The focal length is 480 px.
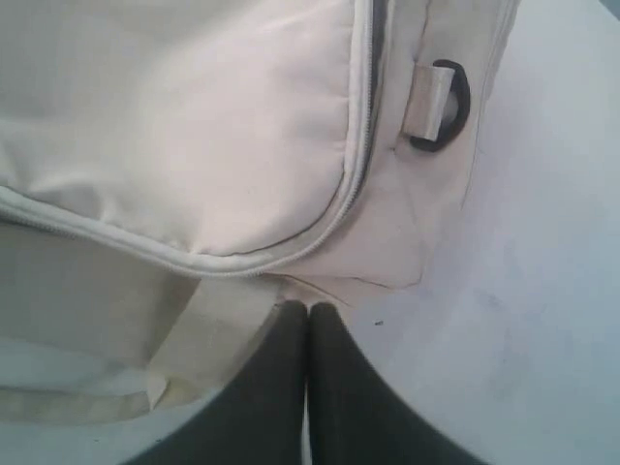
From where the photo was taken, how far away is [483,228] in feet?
1.406

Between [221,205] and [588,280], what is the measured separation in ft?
1.257

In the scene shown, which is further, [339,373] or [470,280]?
[470,280]

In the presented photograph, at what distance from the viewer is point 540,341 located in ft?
1.393

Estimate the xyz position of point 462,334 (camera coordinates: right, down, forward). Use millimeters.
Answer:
(130, 103, 406)

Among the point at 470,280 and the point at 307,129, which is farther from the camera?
the point at 470,280

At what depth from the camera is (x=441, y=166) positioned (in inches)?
10.74

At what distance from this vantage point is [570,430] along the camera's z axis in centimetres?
41.9

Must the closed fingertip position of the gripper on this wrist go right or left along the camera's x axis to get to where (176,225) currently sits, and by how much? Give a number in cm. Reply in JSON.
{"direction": "left", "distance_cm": 5.8}

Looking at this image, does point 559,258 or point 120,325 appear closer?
point 120,325

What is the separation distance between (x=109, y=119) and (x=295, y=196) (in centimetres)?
13.6

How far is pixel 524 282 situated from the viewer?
0.430m

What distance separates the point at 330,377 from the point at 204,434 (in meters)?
0.026

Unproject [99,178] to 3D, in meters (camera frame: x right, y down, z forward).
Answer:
(-0.094, -0.015, 0.214)

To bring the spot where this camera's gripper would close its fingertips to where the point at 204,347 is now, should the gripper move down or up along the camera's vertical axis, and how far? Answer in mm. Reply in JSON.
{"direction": "down", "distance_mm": 38}

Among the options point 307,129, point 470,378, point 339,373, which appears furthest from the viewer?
point 470,378

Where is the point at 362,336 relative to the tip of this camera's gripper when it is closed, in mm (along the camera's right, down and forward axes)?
(43, 67, 263)

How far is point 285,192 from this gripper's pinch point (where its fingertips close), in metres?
0.103

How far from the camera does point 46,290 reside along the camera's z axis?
245 millimetres

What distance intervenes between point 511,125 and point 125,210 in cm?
37.6

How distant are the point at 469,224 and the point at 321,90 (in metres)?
0.245

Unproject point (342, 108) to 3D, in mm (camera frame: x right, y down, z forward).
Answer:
(16, -51, 237)

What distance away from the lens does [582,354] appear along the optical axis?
17.09 inches

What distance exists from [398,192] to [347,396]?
179mm

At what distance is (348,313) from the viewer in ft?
0.868

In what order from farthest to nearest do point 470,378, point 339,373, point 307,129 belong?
point 470,378
point 307,129
point 339,373

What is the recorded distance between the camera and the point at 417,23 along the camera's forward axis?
267mm
